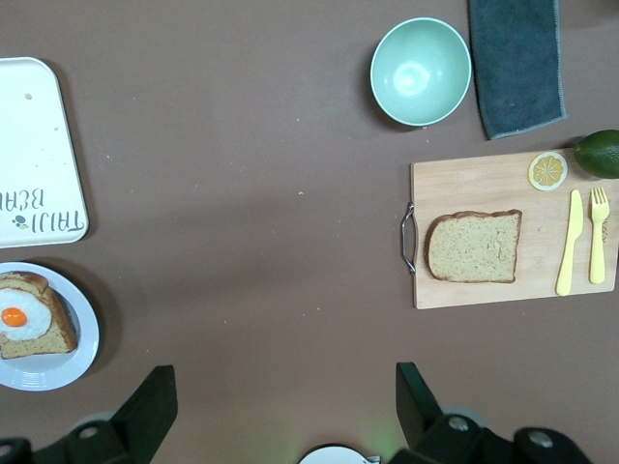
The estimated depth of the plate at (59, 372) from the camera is 607mm.
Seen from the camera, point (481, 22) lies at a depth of 518mm.
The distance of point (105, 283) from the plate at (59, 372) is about 168mm.
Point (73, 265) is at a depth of 592mm.
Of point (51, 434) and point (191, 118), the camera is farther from point (51, 434).
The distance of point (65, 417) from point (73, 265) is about 290mm.
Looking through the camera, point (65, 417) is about 659mm away.
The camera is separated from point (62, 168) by 552mm.
